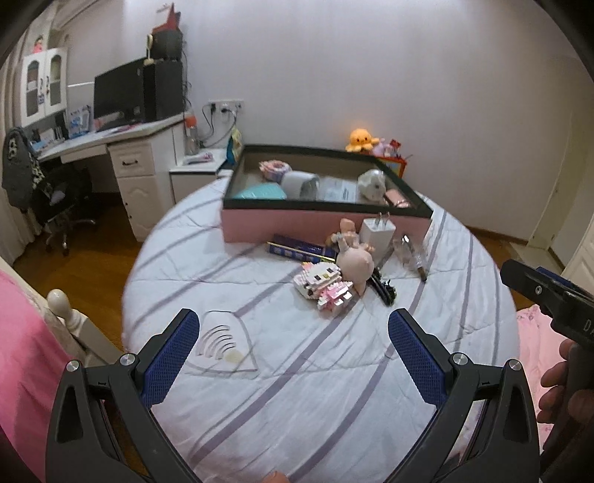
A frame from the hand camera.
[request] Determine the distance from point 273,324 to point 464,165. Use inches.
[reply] Approximately 78.1 inches
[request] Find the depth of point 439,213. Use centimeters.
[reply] Approximately 39.5 centimeters
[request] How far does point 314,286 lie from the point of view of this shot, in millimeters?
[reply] Approximately 206 millimeters
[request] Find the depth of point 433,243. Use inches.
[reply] Approximately 12.3 inches
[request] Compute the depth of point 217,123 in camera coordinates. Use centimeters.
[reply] Approximately 131.0 centimeters
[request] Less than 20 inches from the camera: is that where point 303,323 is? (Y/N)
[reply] Y
